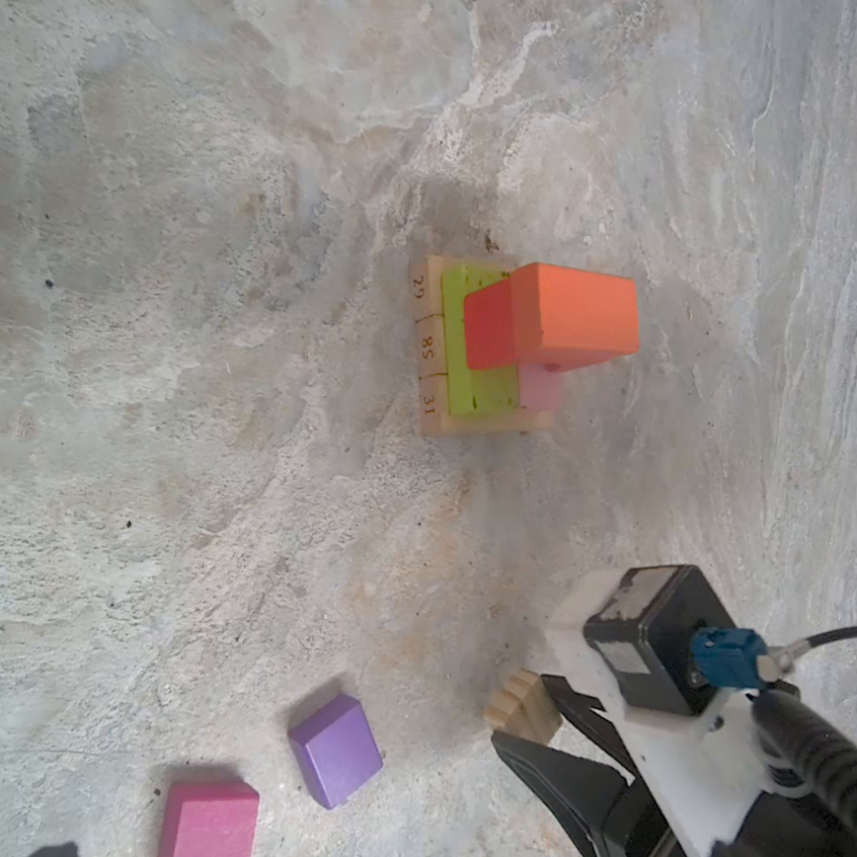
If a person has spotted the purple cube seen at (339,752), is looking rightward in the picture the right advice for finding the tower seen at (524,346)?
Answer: yes
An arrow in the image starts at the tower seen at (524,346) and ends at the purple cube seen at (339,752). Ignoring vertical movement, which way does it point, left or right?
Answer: left
